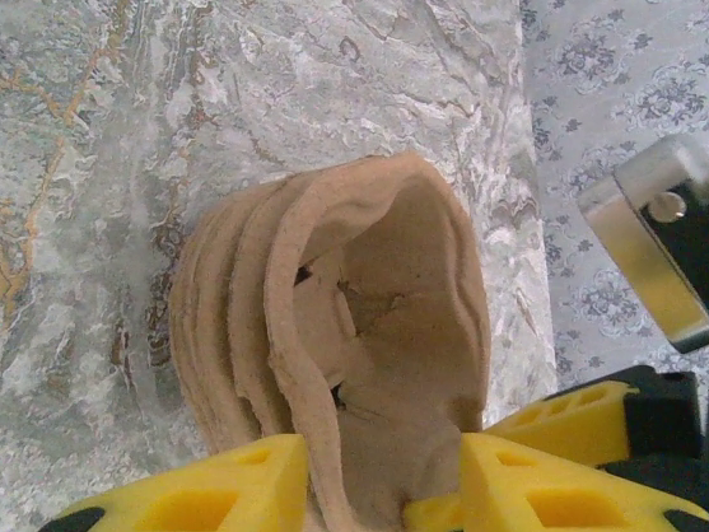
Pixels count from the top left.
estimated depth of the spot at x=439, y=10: 31.3 centimeters
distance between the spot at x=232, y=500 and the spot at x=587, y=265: 47.6 centimeters
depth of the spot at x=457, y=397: 17.9 centimeters
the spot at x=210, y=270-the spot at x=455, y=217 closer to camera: The spot at x=210, y=270
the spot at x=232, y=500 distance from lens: 6.9 centimeters
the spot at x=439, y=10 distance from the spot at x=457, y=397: 24.8 centimeters
